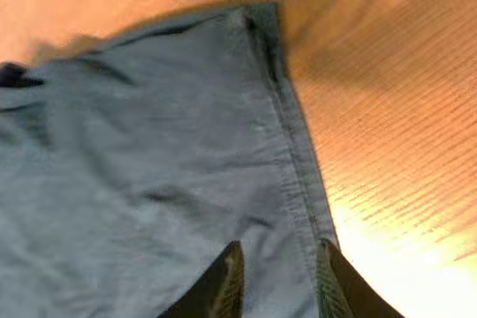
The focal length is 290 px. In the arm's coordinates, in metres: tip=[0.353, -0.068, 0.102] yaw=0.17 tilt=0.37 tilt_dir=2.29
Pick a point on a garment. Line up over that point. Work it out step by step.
Garment: at (149, 159)
Going straight down, the gripper lands at: (310, 188)
Error right in the picture ≈ -0.127 m
Error up in the picture ≈ 0.017 m
Picture right, in the arm's axes = (cos(yaw), sin(yaw)) = (cos(0.17), sin(0.17)) = (0.986, 0.169)
Picture up, in the arm's axes = (-sin(yaw), cos(yaw)) = (-0.169, 0.986)
Move = error right · picture right + error up · picture up = -0.127 · (0.986, 0.169) + 0.017 · (-0.169, 0.986) = (-0.128, -0.005) m
New position = tip + move = (0.353, -0.068) + (-0.128, -0.005) = (0.225, -0.073) m
Length of the move = √((-0.128)² + (-0.005)²) = 0.128 m
Lined up before the move (within 0.02 m)? 0.128 ≥ 0.02, so no
